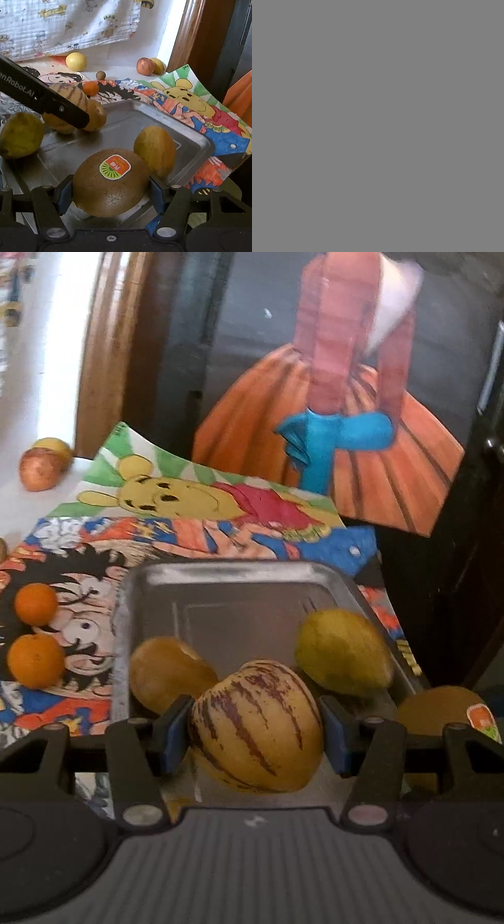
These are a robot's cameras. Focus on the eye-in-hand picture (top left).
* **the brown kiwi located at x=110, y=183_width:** 49 mm.
